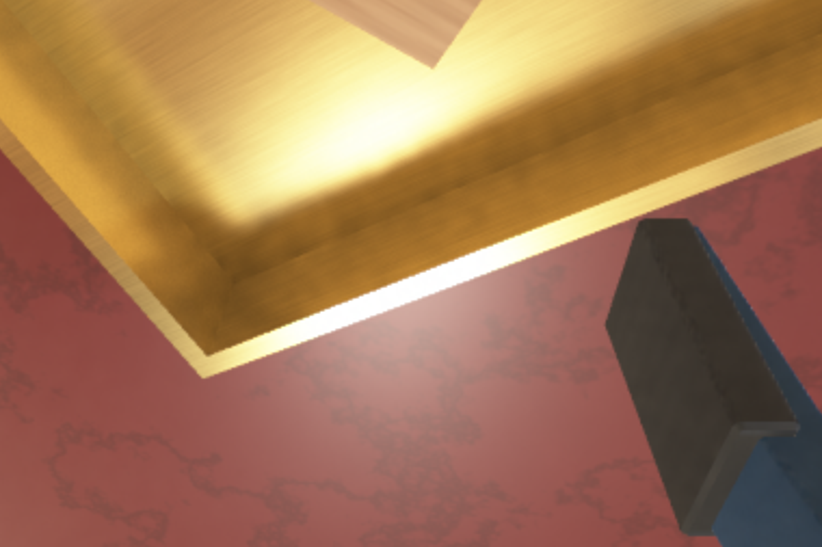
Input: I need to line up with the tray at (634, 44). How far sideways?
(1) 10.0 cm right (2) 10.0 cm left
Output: (1) 10.0 cm right
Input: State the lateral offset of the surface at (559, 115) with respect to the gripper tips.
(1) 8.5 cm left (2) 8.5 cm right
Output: (2) 8.5 cm right
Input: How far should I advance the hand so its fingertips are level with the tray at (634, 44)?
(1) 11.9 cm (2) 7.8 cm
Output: (1) 11.9 cm
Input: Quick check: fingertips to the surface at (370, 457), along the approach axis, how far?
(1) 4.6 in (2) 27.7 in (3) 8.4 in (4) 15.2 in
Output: (1) 4.6 in
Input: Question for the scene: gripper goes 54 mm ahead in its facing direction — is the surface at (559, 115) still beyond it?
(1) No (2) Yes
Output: (2) Yes
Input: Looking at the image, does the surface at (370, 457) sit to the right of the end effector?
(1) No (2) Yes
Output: (2) Yes
